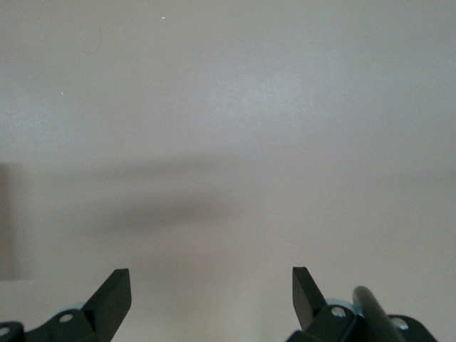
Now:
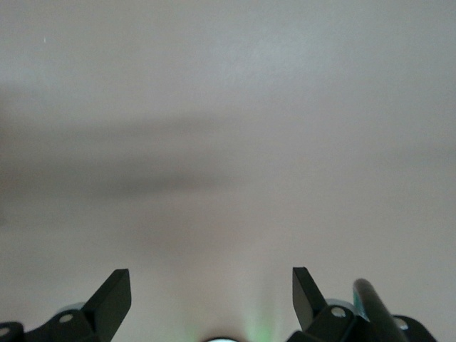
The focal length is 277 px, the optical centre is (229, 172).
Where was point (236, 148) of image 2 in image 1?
[230, 183]
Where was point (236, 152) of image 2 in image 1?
[231, 186]
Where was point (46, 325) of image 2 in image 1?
on the gripper
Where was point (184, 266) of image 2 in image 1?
[183, 299]
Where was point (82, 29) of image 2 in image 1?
[95, 83]
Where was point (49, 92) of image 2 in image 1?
[64, 137]
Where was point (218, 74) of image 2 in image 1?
[213, 118]
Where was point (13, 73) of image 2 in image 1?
[34, 121]
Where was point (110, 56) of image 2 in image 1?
[118, 105]
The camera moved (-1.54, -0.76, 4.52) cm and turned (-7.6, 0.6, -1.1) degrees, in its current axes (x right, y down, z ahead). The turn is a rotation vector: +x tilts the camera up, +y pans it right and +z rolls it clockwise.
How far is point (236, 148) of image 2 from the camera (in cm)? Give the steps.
In image 1: (230, 183)
Lens distortion: small
Without the rotation = (230, 183) rotated by (7.6, -0.6, 1.1) degrees = (227, 146)
Shift in x = 227 - 236 = -9 px, too small to triangulate
Estimated depth: about 52.2 cm
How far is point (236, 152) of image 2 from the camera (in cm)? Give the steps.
In image 1: (231, 186)
Lens distortion: small
Without the rotation = (231, 186) rotated by (7.6, -0.6, 1.1) degrees = (228, 149)
Shift in x = 228 - 236 = -8 px, too small to triangulate
Estimated depth: about 52.4 cm
